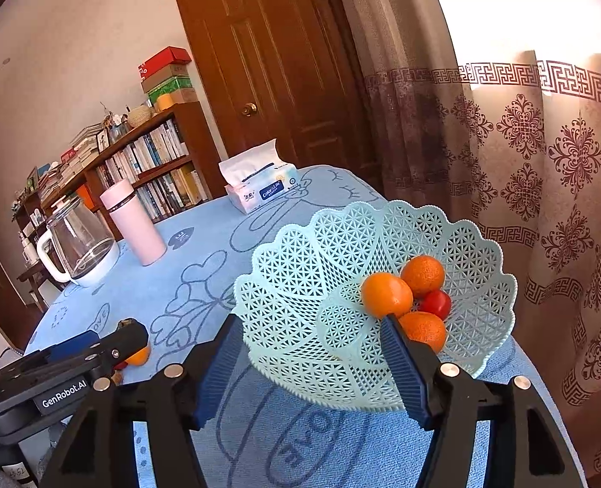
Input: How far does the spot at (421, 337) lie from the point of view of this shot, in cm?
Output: 14.9
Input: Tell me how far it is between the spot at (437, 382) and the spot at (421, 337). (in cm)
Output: 9.0
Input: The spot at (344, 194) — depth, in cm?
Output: 41.7
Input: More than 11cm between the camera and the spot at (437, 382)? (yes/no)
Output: no
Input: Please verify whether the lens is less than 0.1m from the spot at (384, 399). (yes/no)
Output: no
